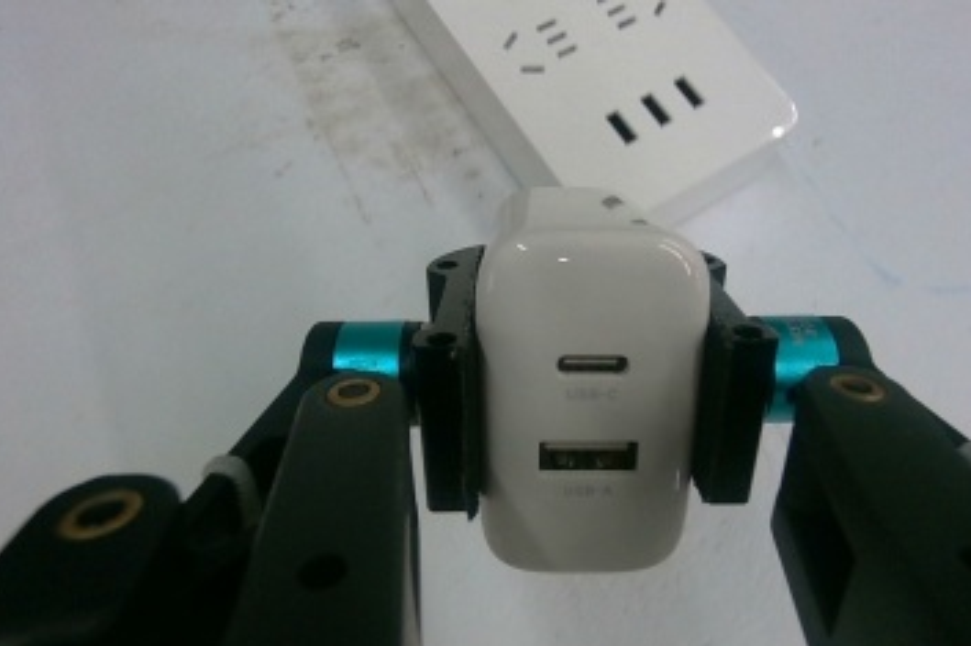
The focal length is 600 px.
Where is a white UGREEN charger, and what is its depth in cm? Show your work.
Pixel: (592, 281)
Opposite edges: (485, 380), (697, 380)
Size in pixels = 697 − 485 = 212 px
Physical size ≈ 3.1 cm
Distance from the camera = focal length × physical size ÷ size in pixels = 600 × 3.1 ÷ 212 = 8.8 cm
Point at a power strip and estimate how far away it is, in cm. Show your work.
Pixel: (623, 100)
Opposite edges: (471, 111), (793, 111)
Size in pixels = 793 − 471 = 322 px
Physical size ≈ 11.0 cm
Distance from the camera = focal length × physical size ÷ size in pixels = 600 × 11.0 ÷ 322 = 20.5 cm
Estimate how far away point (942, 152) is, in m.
0.233
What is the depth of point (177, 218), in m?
0.205
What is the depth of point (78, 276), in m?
0.197
